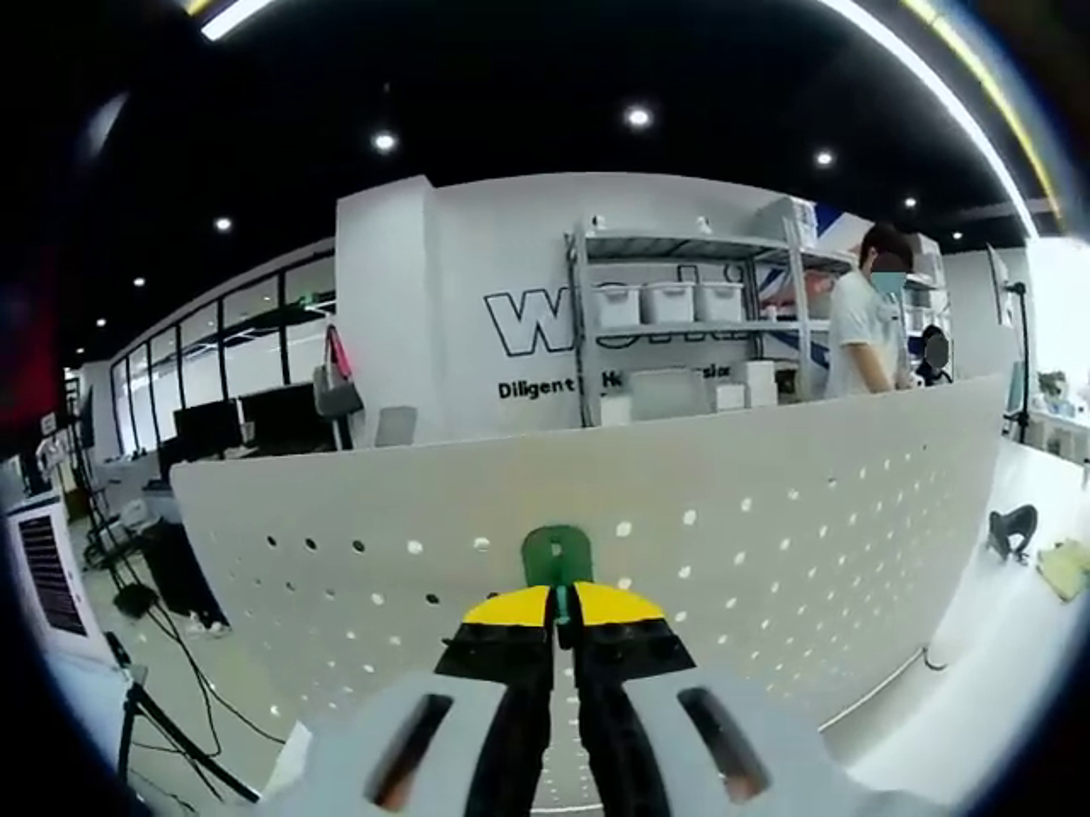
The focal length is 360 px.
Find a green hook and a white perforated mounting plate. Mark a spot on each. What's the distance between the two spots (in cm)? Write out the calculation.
Green hook: pixel (556, 557), depth ≈ 12.3 cm
White perforated mounting plate: pixel (767, 545), depth ≈ 13.1 cm
Difference in the image plane ≈ 9.3 cm
Depth difference = 13.1 − 12.3 = 0.8 cm
Distance = √(difference in the image plane² + depth difference²) = √(9.3² + 0.8²) = 9.3 cm
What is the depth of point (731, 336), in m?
2.53
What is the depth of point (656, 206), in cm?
235.8
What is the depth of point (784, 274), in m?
2.41
